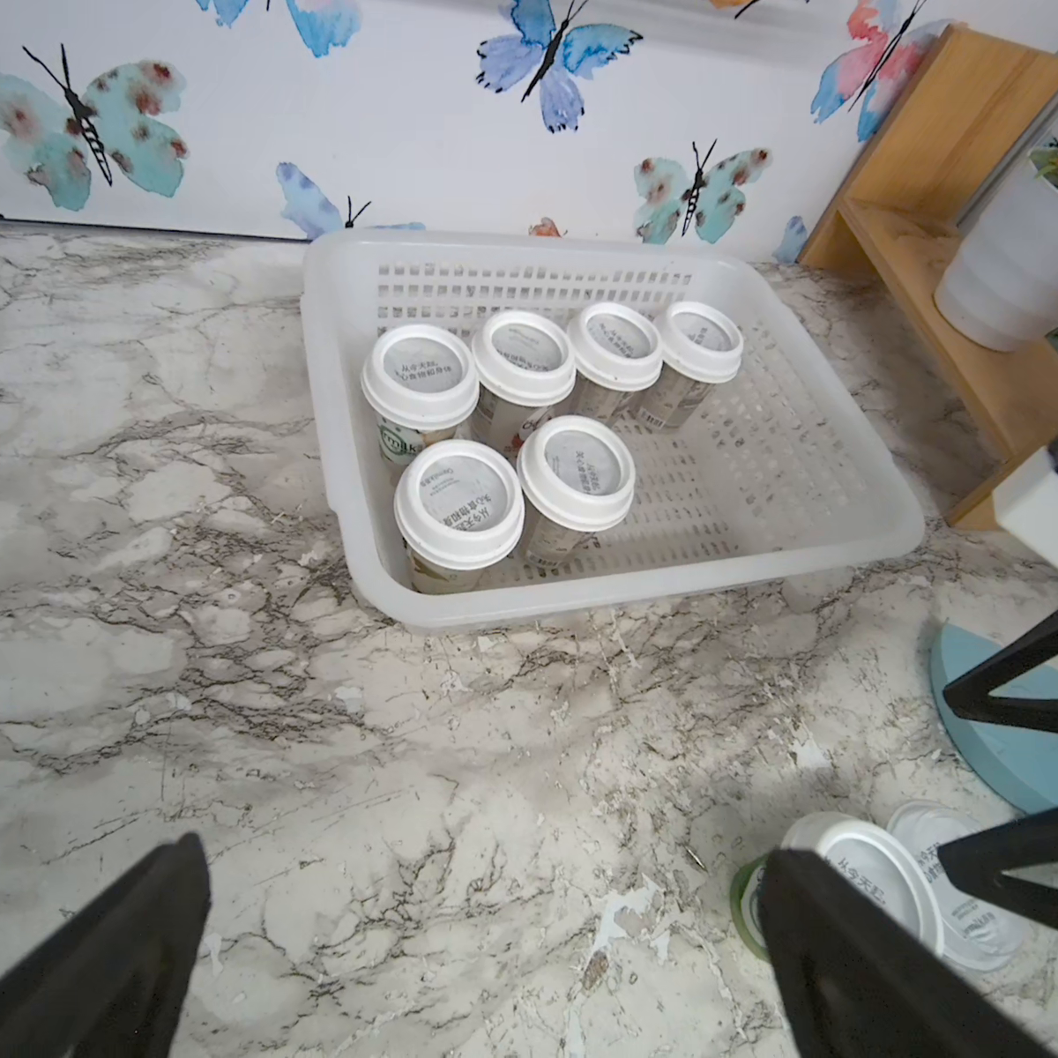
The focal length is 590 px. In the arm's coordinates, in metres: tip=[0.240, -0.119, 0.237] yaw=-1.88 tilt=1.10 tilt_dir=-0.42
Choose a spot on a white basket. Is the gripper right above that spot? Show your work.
White basket: pixel (774, 490)
Spot straight below the gripper: (373, 951)
Gap right in the image ~ 0.249 m
Gap up in the image ~ 0.253 m
Image right, in the arm's axes = (cos(yaw), sin(yaw)) = (cos(-1.88), sin(-1.88)) = (-0.304, -0.953)
Image up, in the arm's axes = (-sin(yaw), cos(yaw)) = (0.953, -0.304)
Move = gap right * image right + gap up * image up = 0.249 * (-0.304, -0.953) + 0.253 * (0.953, -0.304) = (0.165, -0.314) m
New position = tip + move = (0.240, -0.119) + (0.165, -0.314) = (0.405, -0.433) m
Length of the move = sqrt(0.165**2 + (-0.314)**2) = 0.355 m
Lined up (within 0.02 m)? 0.355 >= 0.02, so no
